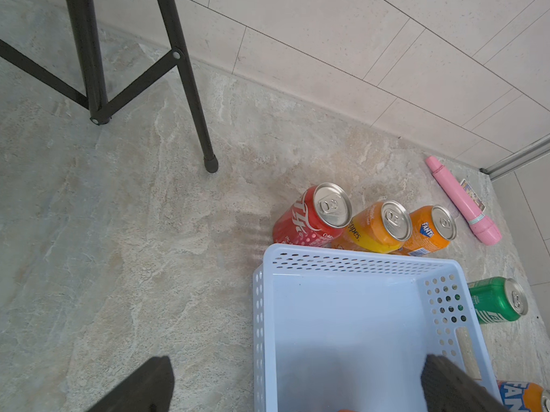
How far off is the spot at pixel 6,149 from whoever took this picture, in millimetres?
Estimated at 307 mm.
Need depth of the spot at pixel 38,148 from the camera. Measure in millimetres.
Looks like 320 mm.
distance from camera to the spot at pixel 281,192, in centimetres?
Roughly 42.0 cm.
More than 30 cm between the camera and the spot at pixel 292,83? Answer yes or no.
Yes
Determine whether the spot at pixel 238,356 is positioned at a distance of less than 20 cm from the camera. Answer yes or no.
No
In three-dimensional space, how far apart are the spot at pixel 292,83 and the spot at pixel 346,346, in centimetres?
The distance is about 43.7 cm.
